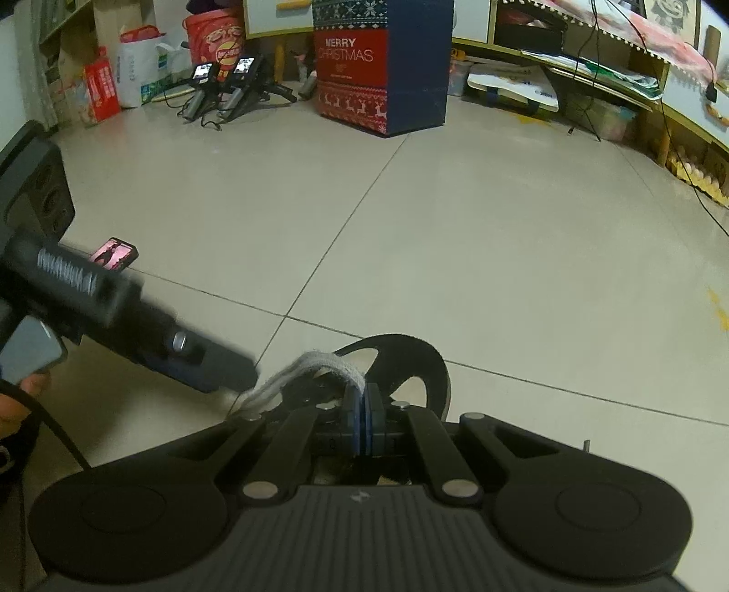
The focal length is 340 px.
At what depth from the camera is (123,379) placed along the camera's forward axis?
24.7 cm

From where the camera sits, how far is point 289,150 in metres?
0.550

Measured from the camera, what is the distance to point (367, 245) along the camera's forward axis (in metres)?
0.362

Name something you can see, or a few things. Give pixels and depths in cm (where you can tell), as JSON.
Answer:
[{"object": "lace", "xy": [327, 362]}, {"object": "phone", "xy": [113, 253], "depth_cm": 35.2}]

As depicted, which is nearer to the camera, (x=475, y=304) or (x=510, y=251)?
(x=475, y=304)

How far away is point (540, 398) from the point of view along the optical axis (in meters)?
0.240

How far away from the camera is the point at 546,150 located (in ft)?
1.981

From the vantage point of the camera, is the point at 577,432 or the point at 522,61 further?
the point at 522,61

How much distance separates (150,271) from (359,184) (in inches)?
11.75

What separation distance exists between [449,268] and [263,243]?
20.5 cm

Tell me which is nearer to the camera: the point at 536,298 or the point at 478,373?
the point at 478,373

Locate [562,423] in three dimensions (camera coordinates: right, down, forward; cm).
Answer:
(16.1, 9.1, 22.4)

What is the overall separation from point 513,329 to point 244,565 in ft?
0.969

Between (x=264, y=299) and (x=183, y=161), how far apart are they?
44.8 cm

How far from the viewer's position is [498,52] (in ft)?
2.397

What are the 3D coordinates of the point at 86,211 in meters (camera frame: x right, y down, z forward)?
(-0.505, -0.179, 0.460)

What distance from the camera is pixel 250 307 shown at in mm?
304

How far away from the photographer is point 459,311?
0.989ft
